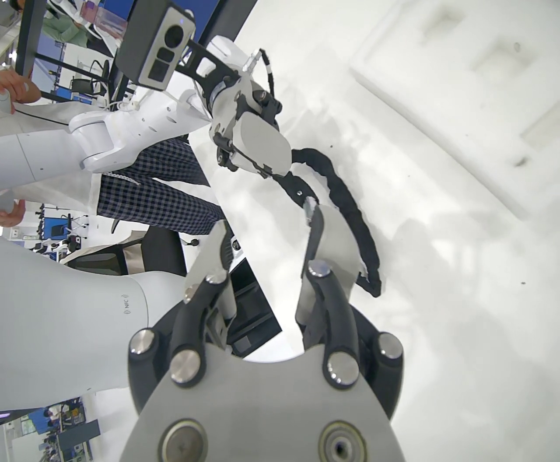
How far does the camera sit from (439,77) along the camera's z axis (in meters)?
0.236

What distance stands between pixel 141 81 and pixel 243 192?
1.129ft

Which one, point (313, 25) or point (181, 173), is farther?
point (181, 173)

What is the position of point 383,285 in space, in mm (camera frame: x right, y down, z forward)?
(163, 93, 300)

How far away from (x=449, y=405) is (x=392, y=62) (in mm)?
459

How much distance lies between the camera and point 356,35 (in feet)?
1.107

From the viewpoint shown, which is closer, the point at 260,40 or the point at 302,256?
the point at 302,256

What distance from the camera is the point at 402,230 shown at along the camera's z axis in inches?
11.31

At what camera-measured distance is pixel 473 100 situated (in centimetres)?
21.4

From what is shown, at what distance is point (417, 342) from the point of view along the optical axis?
0.264 meters

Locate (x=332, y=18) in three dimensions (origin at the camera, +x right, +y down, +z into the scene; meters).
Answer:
(0.115, -0.386, 0.367)

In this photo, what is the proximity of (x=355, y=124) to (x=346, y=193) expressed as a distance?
0.119m

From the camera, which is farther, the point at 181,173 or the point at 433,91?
the point at 181,173

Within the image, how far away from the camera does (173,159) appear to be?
87.0 centimetres

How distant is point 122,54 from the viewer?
0.156 meters

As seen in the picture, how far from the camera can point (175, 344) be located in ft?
0.202

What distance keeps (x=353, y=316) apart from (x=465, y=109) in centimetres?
29.3
